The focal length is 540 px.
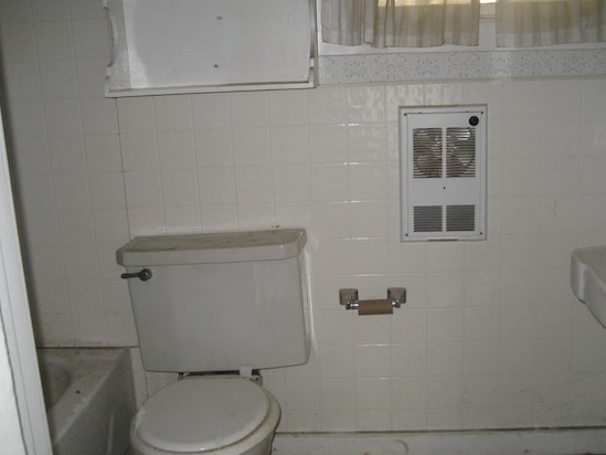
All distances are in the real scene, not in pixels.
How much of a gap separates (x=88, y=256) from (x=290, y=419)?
3.05ft

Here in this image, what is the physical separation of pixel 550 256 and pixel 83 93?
1644 millimetres

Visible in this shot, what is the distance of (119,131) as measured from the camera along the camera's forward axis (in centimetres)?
183

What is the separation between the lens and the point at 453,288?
1855mm

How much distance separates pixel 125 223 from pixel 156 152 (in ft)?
0.88

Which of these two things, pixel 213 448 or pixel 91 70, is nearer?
pixel 213 448

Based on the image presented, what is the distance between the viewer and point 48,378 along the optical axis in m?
1.90

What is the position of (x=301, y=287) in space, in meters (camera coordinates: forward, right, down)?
(1.76, 0.00, 0.20)

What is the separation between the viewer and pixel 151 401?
1588 millimetres

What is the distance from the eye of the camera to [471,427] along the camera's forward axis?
194cm

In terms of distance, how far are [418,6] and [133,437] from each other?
1.45 m

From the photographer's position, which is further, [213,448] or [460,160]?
[460,160]

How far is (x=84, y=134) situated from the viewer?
184 cm

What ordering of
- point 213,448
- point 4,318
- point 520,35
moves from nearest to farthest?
point 4,318 → point 213,448 → point 520,35

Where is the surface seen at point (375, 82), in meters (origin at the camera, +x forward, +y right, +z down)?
(1.74, 0.23, -0.46)

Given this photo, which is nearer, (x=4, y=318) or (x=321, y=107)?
(x=4, y=318)

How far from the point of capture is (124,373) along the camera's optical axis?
6.32 feet

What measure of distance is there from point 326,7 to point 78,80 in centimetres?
84

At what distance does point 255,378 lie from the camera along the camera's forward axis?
1.76 m

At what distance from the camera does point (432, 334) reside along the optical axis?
1892mm

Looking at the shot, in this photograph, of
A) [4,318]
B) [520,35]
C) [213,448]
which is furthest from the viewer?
[520,35]

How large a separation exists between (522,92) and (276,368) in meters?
1.22

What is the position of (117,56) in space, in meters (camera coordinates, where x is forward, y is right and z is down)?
(1.76, -0.59, -0.54)
